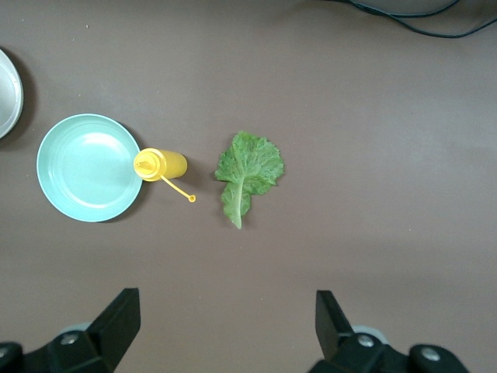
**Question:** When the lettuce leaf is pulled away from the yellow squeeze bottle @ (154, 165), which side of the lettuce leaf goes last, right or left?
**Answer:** left

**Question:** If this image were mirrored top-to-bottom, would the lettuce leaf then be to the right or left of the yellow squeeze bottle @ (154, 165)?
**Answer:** right

